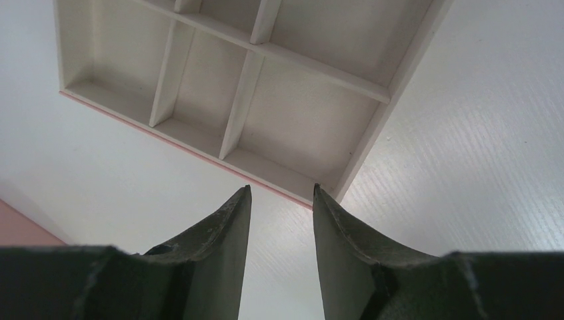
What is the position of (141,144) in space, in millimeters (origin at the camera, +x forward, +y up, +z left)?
(251, 13, 123)

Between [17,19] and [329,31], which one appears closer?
[329,31]

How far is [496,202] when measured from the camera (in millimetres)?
188

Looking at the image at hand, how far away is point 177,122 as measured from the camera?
21.6cm

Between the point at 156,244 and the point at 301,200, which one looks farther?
the point at 156,244

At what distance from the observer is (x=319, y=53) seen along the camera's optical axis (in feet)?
0.565

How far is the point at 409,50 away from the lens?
6.08 inches

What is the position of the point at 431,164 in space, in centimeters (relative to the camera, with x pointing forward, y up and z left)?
(18.8, -0.3, -9.9)

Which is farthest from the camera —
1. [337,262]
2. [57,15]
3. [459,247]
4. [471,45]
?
[459,247]

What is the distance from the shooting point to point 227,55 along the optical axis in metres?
0.188

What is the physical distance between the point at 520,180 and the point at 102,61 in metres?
0.301

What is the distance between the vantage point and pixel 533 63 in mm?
149

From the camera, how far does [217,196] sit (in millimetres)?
253

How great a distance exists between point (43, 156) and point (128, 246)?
0.128 metres

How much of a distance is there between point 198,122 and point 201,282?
173mm

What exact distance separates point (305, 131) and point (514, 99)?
122 millimetres

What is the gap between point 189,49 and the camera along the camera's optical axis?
0.191m

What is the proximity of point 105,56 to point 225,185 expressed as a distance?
13.3cm

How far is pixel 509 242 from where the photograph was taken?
0.197 m

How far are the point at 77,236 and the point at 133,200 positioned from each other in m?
0.124

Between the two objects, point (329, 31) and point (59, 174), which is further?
point (59, 174)

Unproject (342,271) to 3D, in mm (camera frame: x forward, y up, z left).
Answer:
(73, -29, -15)

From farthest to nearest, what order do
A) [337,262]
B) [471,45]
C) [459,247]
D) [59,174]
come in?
[59,174] → [459,247] → [471,45] → [337,262]
